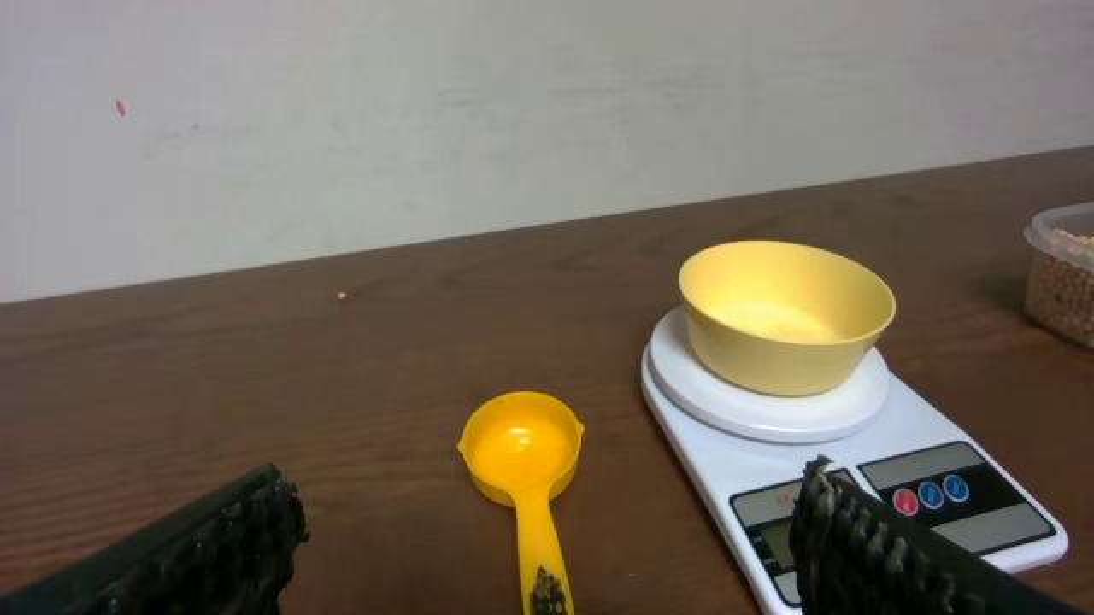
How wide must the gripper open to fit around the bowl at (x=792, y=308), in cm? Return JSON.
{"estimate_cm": 10.6}
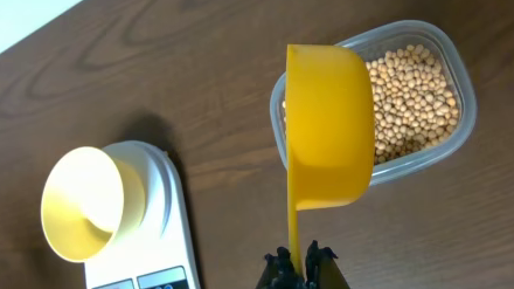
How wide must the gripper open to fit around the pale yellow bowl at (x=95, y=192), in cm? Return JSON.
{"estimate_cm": 11.9}
